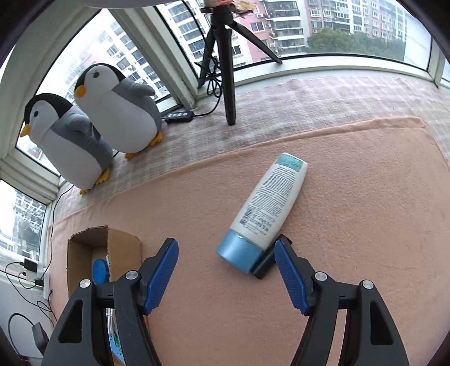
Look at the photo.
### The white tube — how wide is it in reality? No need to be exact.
44 millimetres

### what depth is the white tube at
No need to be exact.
168 millimetres

